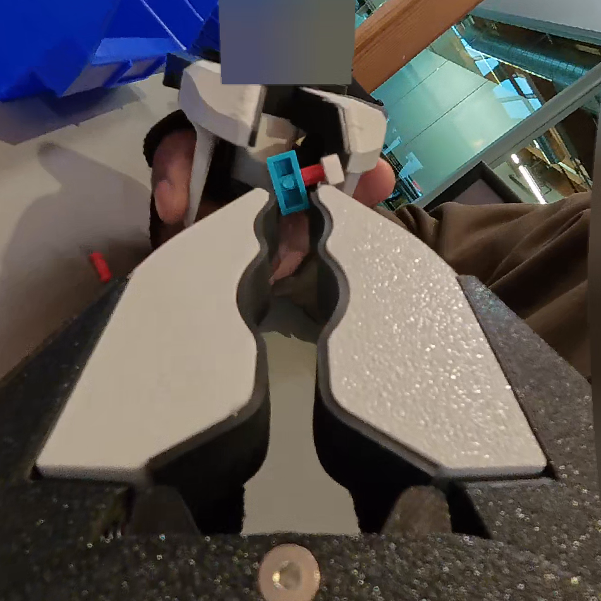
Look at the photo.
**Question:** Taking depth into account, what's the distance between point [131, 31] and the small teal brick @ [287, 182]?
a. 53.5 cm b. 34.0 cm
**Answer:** b. 34.0 cm

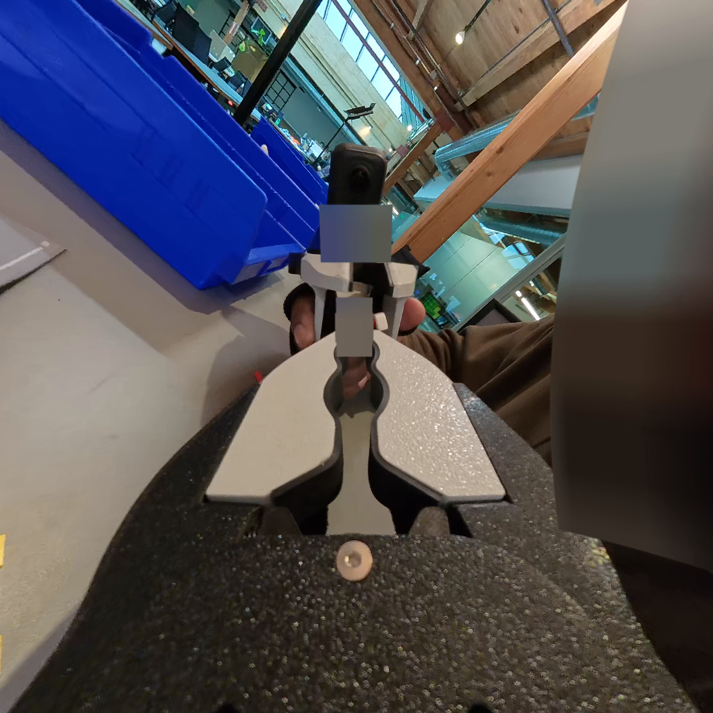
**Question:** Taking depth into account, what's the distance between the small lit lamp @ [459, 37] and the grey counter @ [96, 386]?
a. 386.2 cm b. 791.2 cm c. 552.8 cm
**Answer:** c. 552.8 cm

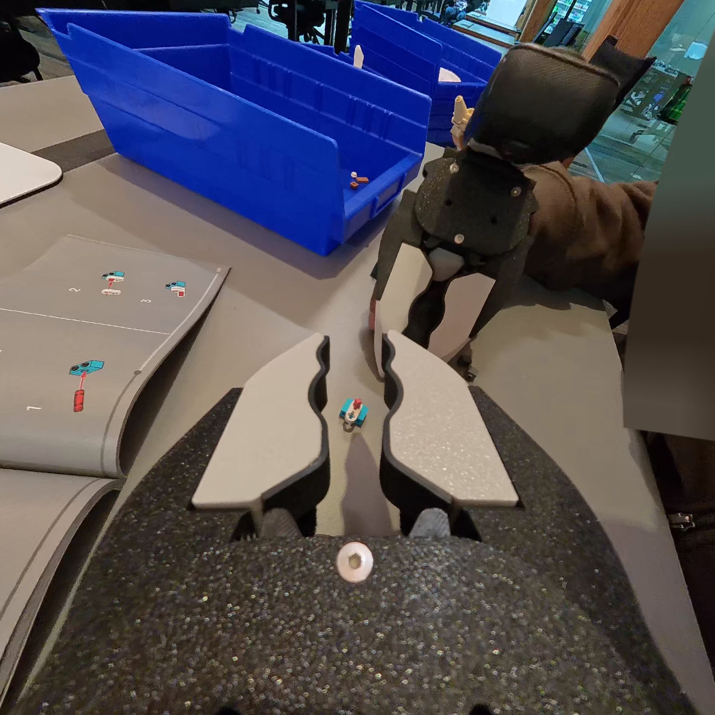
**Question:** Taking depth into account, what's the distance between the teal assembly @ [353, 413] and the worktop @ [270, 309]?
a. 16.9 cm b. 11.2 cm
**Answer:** b. 11.2 cm

